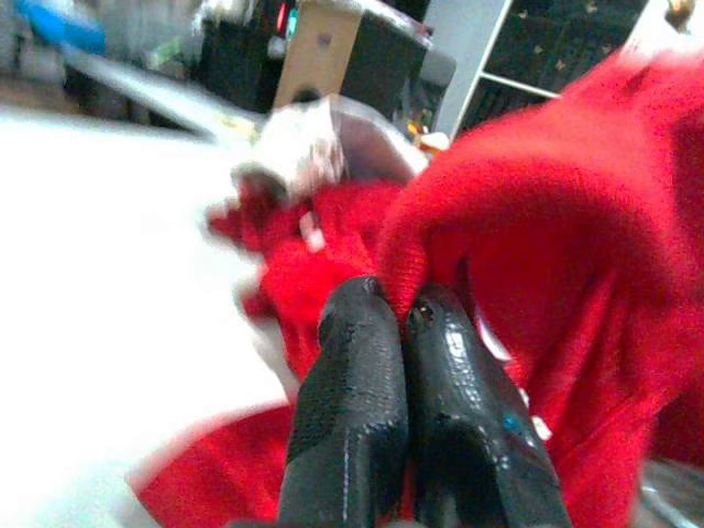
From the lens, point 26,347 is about 242 millimeters away.
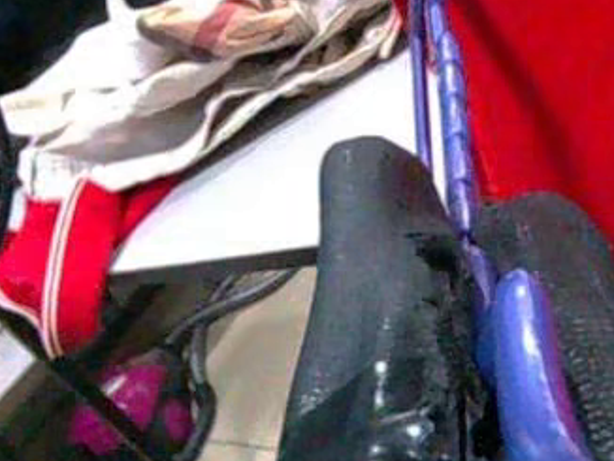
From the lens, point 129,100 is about 639 millimeters away.
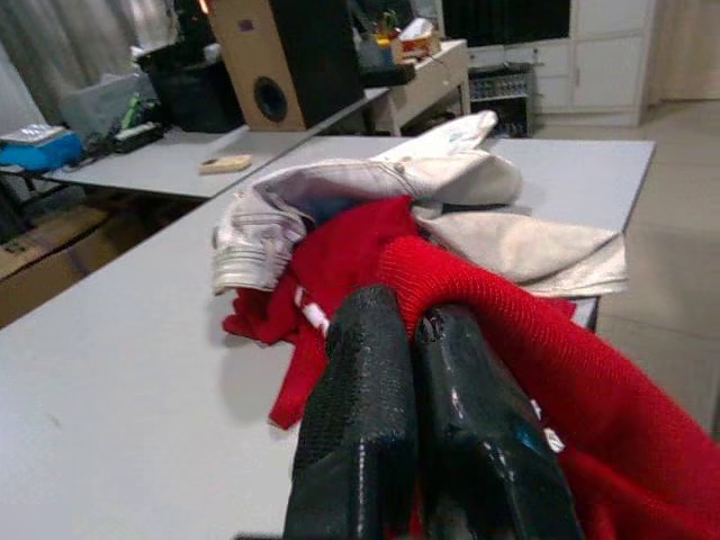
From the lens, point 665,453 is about 98 millimeters away.
